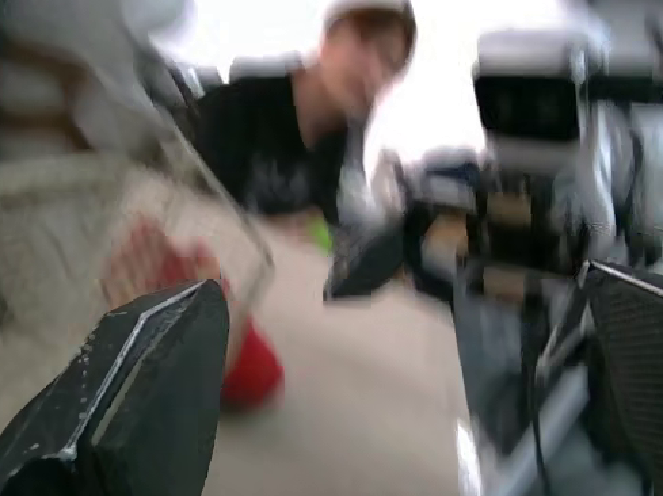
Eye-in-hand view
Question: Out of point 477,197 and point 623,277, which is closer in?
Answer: point 623,277

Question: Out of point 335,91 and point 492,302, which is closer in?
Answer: point 492,302

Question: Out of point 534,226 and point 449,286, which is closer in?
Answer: point 534,226

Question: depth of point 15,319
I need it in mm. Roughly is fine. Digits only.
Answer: 350

